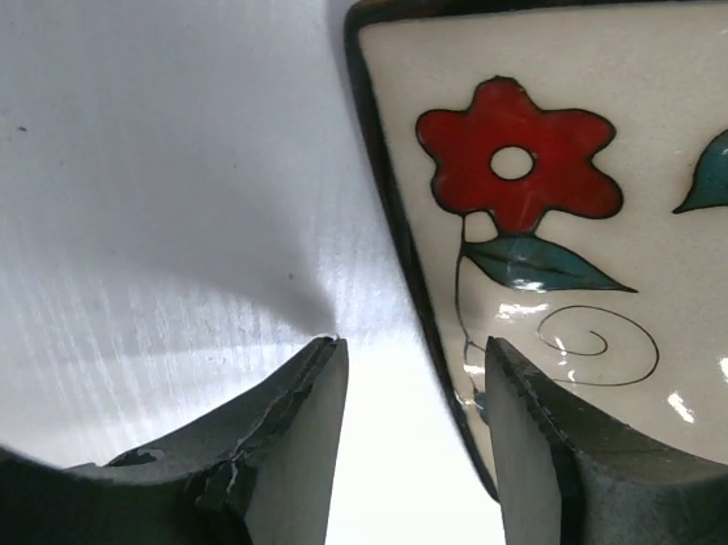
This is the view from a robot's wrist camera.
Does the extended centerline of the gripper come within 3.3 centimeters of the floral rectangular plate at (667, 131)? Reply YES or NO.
NO

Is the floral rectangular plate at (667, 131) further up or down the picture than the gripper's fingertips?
up

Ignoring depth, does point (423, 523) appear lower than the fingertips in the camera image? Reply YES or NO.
YES

